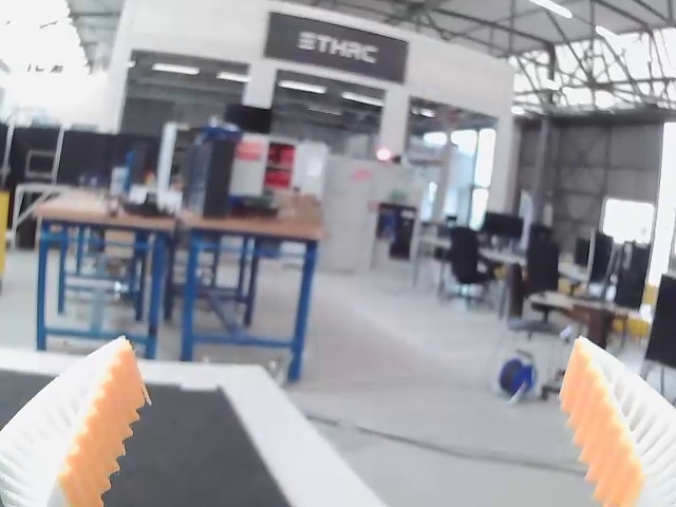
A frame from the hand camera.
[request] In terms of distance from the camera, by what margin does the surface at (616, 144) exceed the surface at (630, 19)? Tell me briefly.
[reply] Close to 1.28 m.
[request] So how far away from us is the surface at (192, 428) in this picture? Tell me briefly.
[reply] Maybe 0.83 m.
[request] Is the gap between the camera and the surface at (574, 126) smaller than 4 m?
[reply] No
